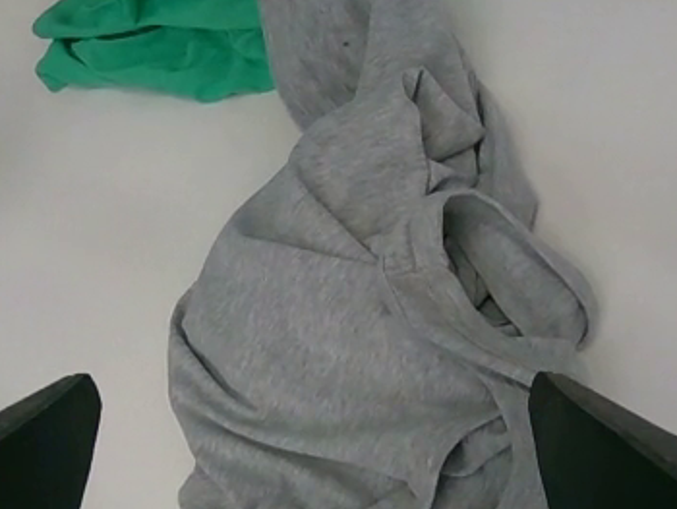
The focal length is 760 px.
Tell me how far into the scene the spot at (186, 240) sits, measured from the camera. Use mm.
approximately 473mm

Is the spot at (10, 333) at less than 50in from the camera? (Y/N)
Y

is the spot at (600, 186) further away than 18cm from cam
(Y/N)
Y

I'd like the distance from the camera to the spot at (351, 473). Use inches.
approximately 14in

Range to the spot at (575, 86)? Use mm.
approximately 421mm

